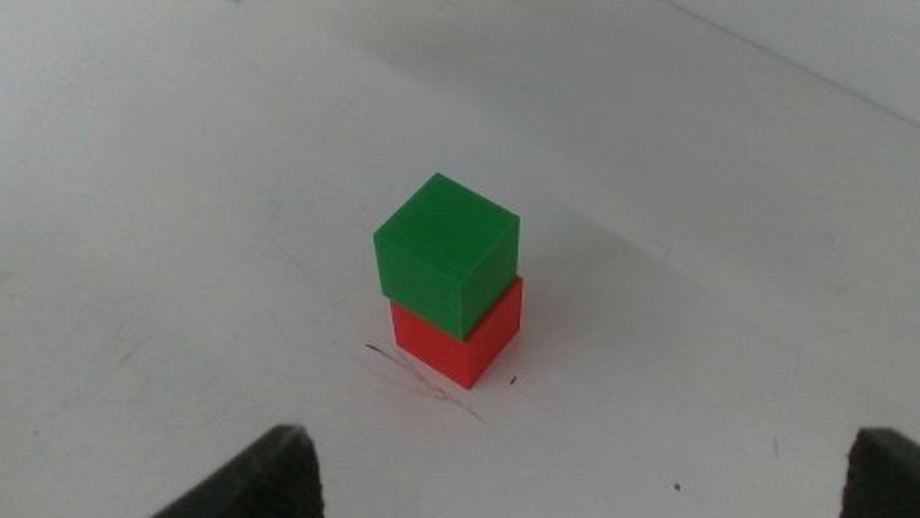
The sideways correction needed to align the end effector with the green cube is 5 cm left.
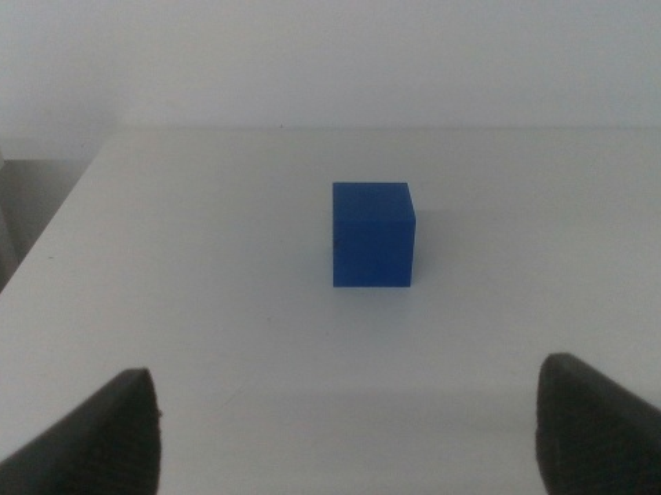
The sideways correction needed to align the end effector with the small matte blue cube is 2 cm right.
